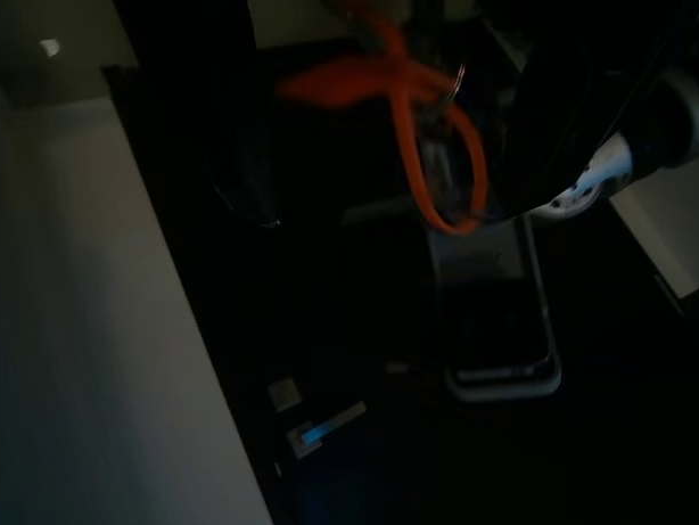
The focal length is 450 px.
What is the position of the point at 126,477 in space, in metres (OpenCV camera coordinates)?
(-0.382, 0.369, 0.759)

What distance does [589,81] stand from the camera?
2.73 inches

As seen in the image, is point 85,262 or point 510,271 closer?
point 510,271

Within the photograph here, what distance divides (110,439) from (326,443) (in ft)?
1.242

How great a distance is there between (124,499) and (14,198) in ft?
1.889

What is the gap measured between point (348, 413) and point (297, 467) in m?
0.134

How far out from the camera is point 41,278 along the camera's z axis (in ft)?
2.675

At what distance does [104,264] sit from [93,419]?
28.4 centimetres

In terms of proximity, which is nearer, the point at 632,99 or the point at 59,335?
the point at 632,99

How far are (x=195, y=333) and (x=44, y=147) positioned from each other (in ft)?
1.610

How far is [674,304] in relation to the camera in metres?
1.179

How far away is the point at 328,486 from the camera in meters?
0.814

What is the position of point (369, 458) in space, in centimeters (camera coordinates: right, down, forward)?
(3.7, 37.0, 84.3)

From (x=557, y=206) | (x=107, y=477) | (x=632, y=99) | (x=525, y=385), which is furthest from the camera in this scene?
(x=107, y=477)

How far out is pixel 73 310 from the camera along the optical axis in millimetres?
820

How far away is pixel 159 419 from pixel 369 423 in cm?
38.5

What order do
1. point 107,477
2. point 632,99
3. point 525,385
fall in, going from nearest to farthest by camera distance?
point 632,99
point 525,385
point 107,477

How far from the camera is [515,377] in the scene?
177mm

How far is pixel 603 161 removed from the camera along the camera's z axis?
0.262 m

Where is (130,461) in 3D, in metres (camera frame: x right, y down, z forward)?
(-0.380, 0.345, 0.768)

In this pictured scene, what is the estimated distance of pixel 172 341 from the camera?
845 millimetres

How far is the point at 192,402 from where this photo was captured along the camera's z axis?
0.820 metres

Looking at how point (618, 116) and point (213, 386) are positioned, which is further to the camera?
point (213, 386)
